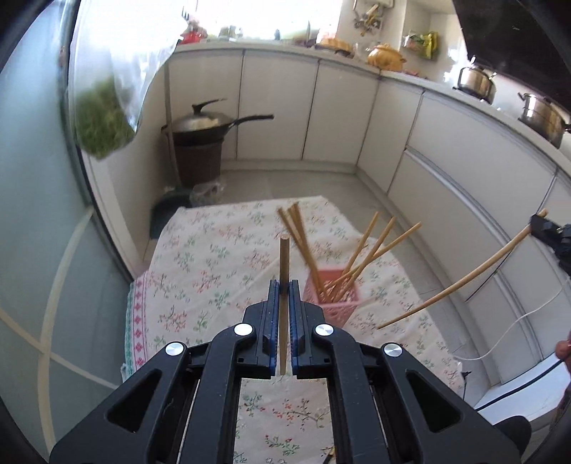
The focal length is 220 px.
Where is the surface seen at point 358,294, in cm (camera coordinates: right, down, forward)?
(11.3, 9.3, 31.6)

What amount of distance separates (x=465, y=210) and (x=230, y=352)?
36.84 inches

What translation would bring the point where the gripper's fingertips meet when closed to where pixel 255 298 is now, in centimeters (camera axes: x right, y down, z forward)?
(-5.6, 8.8, 27.4)

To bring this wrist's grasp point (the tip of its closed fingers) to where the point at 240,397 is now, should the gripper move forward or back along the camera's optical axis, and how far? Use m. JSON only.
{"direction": "forward", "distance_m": 0.132}

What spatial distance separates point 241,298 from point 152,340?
189 mm

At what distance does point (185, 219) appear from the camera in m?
0.54

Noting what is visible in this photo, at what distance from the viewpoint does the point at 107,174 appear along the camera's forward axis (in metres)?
0.31

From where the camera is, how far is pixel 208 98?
932 mm

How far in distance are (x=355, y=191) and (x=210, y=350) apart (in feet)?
4.45

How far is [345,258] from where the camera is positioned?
51.4cm

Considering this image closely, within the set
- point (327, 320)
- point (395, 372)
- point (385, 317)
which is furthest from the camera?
point (385, 317)

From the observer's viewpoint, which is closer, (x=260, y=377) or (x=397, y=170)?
(x=260, y=377)

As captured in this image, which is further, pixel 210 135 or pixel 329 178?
pixel 329 178

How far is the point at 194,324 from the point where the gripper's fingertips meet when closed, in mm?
296

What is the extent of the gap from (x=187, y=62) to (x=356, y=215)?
1197 mm

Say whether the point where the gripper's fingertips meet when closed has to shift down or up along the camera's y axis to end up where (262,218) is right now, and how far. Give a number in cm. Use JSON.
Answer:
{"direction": "up", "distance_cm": 7.3}

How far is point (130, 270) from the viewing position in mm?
403

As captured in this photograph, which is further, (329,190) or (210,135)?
(329,190)

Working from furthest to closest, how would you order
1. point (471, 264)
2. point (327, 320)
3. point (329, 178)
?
1. point (329, 178)
2. point (471, 264)
3. point (327, 320)

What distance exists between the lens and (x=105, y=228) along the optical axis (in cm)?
30.9

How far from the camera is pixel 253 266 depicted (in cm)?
45.6

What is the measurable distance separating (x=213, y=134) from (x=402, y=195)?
961mm

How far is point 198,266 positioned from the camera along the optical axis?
437mm

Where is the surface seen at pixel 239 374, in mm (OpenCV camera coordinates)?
(-17, 53, 70)

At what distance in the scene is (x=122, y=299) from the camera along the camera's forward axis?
0.37m

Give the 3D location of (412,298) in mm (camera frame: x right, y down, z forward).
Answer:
(297, 153, 436)

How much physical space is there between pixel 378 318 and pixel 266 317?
0.38 m
